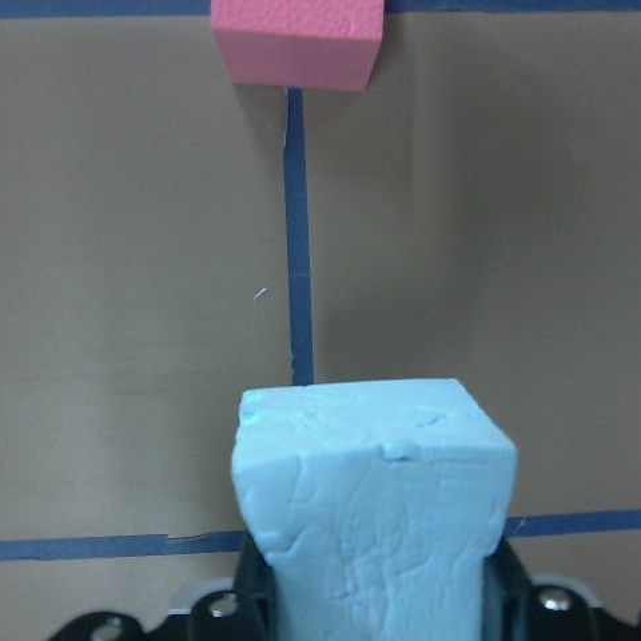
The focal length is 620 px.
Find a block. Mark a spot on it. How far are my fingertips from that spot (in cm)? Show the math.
Where the fingertips would meet: pixel (369, 544), depth ≈ 16.0 cm
Block: pixel (373, 486), depth ≈ 14.3 cm
Forward = object depth − fingertip depth = 14.3 − 16.0 = -1.7 cm
Right of the fingertips ≈ 0.0 cm
Down from the fingertips ≈ -2.0 cm
Straight-line distance = √(forward² + right² + down²) = √((-1.7)² + 0.0² + (-2.0)²) = 2.6 cm
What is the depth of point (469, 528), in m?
0.140
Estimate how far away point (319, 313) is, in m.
0.287
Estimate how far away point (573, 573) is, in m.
0.304
